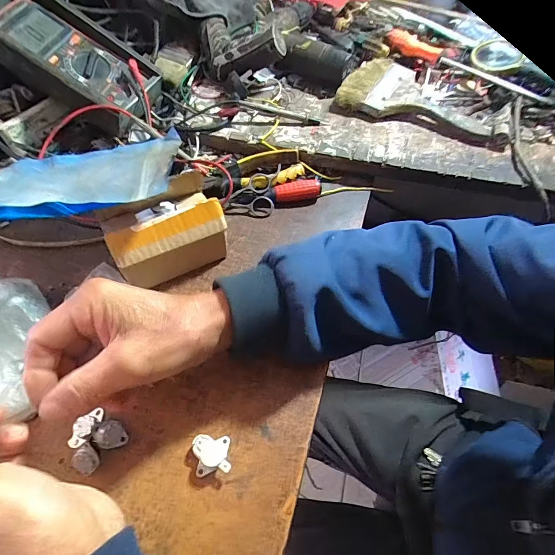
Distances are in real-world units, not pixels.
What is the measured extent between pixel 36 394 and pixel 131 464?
9.3cm

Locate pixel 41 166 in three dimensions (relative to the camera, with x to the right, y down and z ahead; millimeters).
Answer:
(-270, -127, 390)

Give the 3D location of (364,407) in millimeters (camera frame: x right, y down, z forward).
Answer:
(150, 224, 586)

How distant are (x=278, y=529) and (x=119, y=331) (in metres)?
0.180

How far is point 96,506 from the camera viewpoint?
0.612 ft

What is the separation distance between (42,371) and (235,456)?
0.151 metres

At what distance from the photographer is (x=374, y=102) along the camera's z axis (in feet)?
1.584

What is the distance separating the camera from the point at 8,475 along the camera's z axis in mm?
159

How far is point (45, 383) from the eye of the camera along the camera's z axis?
0.220 m

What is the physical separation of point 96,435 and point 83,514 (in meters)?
0.094

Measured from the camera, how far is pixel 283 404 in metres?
0.293

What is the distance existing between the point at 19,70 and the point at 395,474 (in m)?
0.767

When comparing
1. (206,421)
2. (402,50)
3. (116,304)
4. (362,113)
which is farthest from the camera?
(402,50)

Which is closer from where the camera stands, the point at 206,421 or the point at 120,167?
the point at 206,421

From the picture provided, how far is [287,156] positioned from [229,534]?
1.319ft

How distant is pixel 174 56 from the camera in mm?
578

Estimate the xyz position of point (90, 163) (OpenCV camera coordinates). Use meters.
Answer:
(-0.206, -0.125, 0.376)

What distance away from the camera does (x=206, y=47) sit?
565 millimetres

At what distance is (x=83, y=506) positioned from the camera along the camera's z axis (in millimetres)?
174

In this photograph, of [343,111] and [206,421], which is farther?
[343,111]

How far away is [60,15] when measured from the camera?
1.504ft

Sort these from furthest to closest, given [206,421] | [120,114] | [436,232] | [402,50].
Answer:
[402,50]
[120,114]
[436,232]
[206,421]
